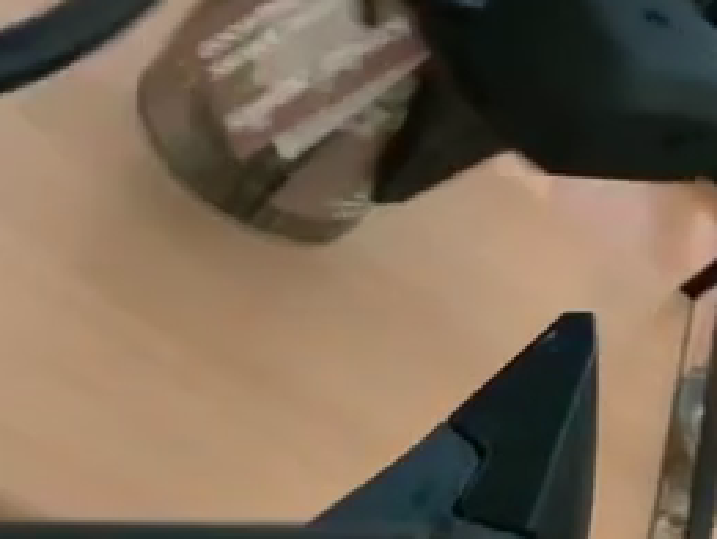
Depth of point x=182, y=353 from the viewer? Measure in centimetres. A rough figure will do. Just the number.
28
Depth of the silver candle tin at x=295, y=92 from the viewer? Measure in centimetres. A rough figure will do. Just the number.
25
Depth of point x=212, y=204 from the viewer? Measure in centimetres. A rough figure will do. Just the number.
30
